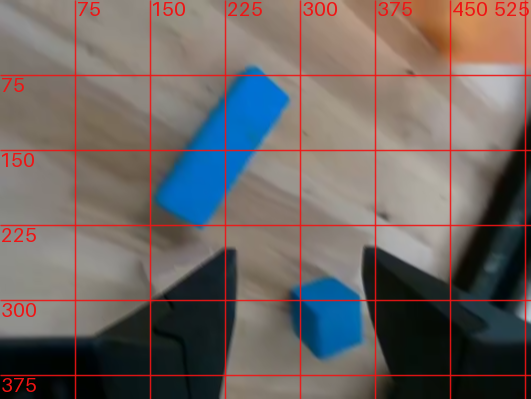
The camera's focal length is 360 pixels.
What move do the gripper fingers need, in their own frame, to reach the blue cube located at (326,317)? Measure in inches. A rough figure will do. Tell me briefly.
Estimate: 1 in right, 3 in down and 2 in forward.
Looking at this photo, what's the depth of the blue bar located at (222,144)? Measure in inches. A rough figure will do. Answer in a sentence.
The depth is 6 in.
